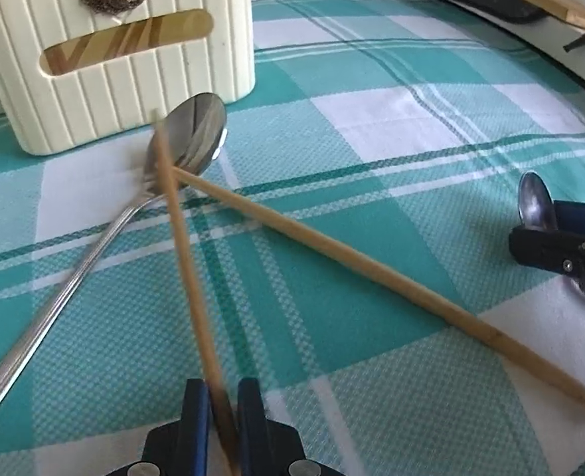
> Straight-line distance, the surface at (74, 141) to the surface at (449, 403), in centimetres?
23.3
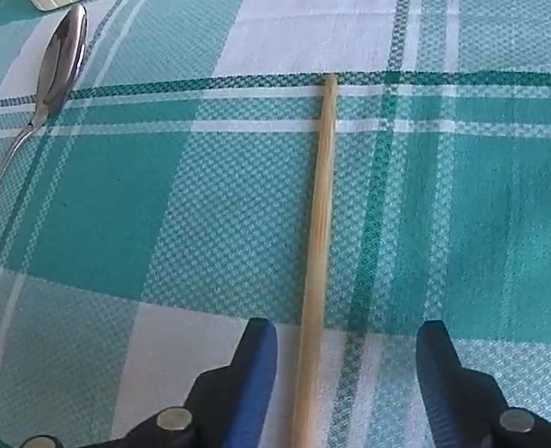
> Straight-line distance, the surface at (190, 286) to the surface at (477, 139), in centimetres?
11.3
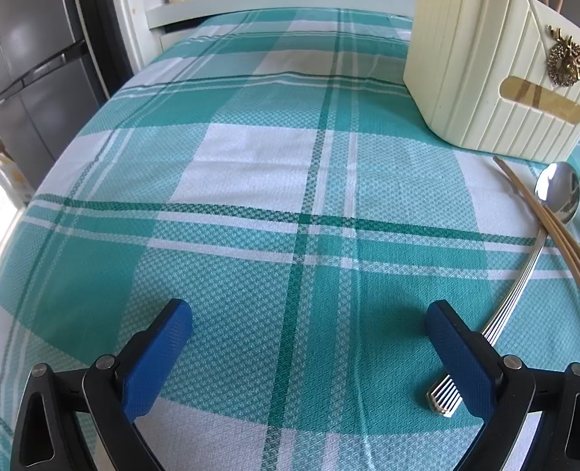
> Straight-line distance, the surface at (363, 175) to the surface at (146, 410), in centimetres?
15.2
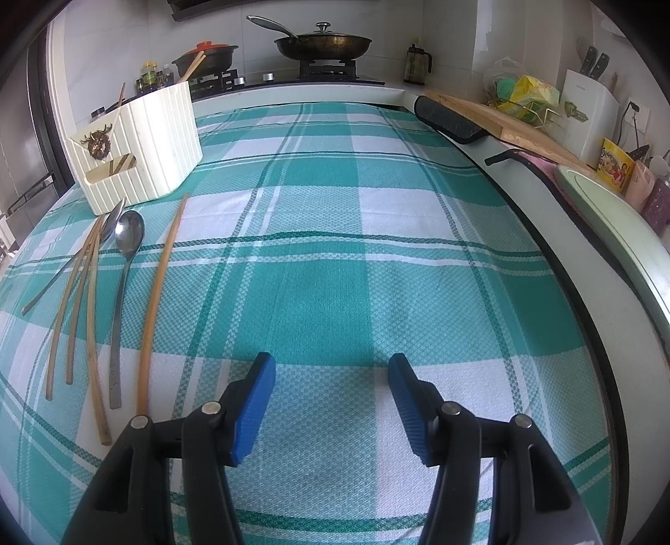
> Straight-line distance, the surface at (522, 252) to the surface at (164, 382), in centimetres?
28.2
